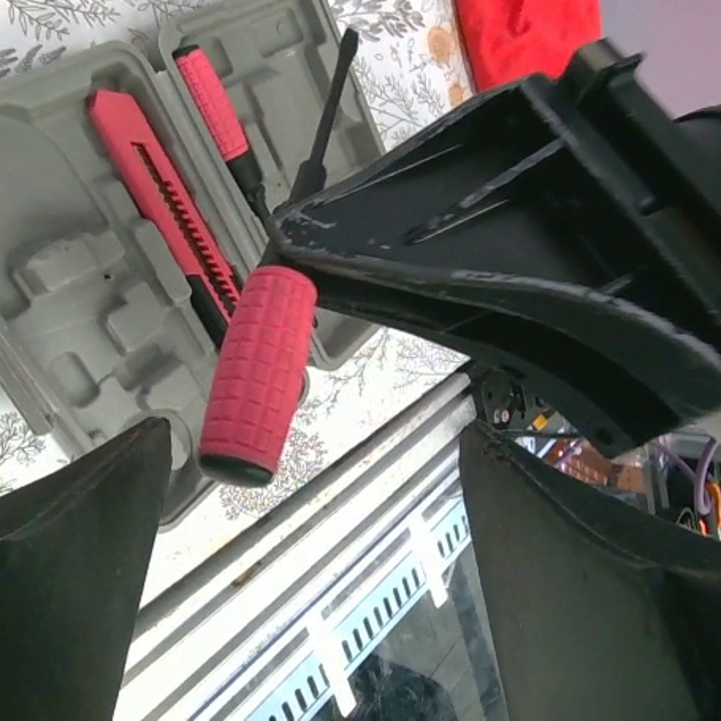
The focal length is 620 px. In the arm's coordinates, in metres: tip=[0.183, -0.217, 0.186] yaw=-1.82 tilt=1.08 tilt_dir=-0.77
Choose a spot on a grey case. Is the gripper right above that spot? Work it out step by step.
Grey case: pixel (0, 173)
Spot straight below the gripper: (298, 423)
Offset right in the picture ≈ -0.023 m
Offset up in the picture ≈ 0.091 m
Picture right, in the arm's axes = (cos(yaw), sin(yaw)) = (cos(-1.82), sin(-1.82)) = (-0.247, -0.969)
Picture up, in the arm's axes = (-sin(yaw), cos(yaw)) = (0.969, -0.247)
Move = offset right * picture right + offset up * picture up = -0.023 * (-0.247, -0.969) + 0.091 * (0.969, -0.247) = (0.094, 0.000) m
New position = tip + move = (0.183, -0.217) + (0.094, 0.000) = (0.277, -0.217) m
Length of the move = sqrt(0.094^2 + 0.000^2) = 0.094 m
Lined up (within 0.02 m)? 0.094 >= 0.02, so no
